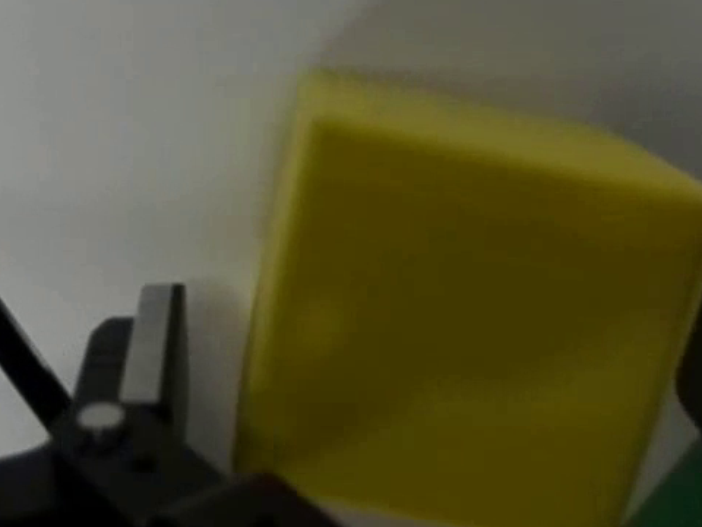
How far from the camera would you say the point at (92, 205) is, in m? 0.17 m
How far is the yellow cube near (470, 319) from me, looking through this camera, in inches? 5 in
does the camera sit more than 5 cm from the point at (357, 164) Yes
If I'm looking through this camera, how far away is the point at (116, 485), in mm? 104 mm
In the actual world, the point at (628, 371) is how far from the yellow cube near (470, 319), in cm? 2 cm
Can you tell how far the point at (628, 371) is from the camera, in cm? 13 cm
